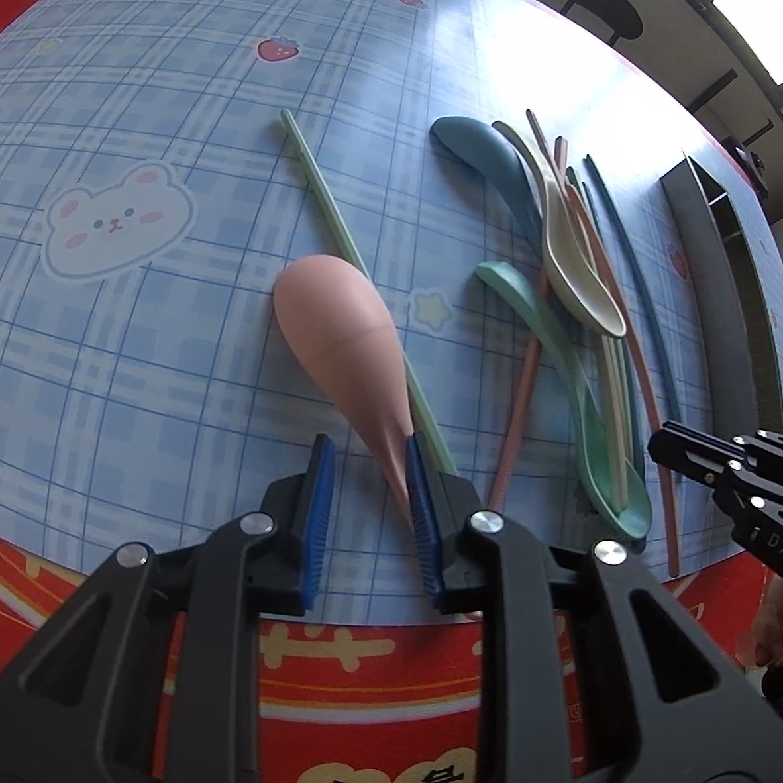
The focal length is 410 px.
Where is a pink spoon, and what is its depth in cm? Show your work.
Pixel: (335, 320)
Edge pixels: (331, 401), (402, 356)
Span in the image = sqrt((402 - 331)**2 + (401 - 356)**2) = 84 px
Real span ~ 2.7 cm
Depth = focal length * real span / span in the image = 410 * 2.7 / 84 = 13.2 cm
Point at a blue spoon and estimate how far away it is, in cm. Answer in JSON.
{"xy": [475, 141], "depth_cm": 18.7}
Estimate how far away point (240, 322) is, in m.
0.142
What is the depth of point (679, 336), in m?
0.227
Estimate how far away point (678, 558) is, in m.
0.159
